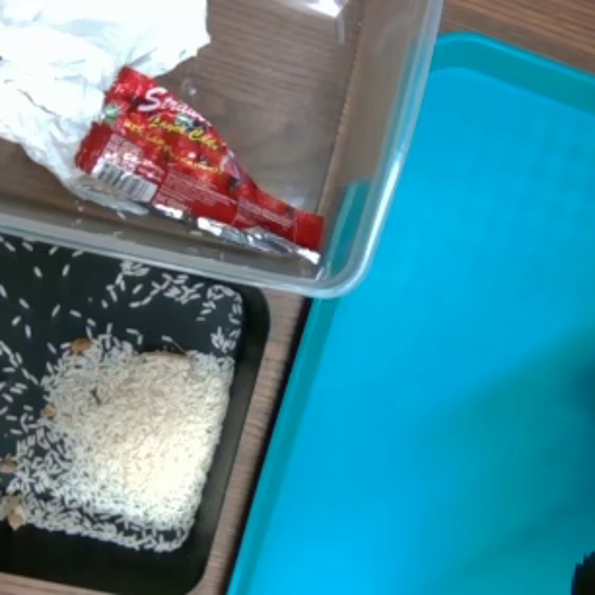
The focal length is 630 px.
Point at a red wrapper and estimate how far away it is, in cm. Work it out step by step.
Location: (158, 156)
Edges: (101, 114), (302, 248)
Apparent span = √((302 − 101)² + (248 − 114)²) = 242 px
Actual span ≈ 12.1 cm
Distance = focal length × actual span ÷ apparent span = 630 × 12.1 ÷ 242 = 31.5 cm
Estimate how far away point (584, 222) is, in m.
0.378
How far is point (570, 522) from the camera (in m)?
0.409
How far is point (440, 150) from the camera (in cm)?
36.2
